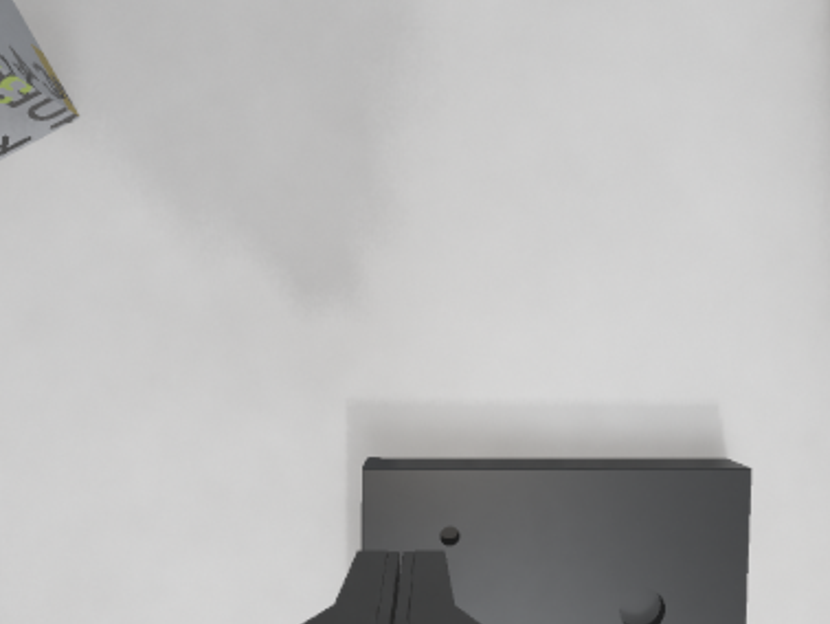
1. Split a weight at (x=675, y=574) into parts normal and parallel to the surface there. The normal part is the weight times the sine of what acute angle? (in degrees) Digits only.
90
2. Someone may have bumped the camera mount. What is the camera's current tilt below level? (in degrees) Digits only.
87
